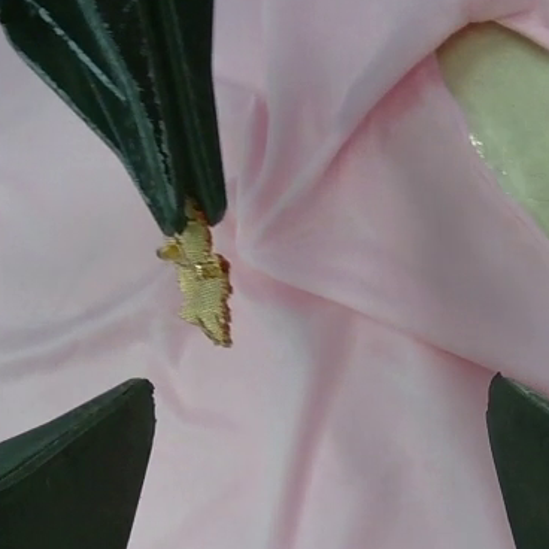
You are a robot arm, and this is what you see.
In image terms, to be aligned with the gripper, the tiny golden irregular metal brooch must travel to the right.
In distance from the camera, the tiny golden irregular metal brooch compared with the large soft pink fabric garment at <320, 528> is closer.
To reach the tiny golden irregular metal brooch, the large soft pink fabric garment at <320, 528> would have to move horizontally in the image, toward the left.
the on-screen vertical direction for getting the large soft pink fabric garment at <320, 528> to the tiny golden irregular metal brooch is up
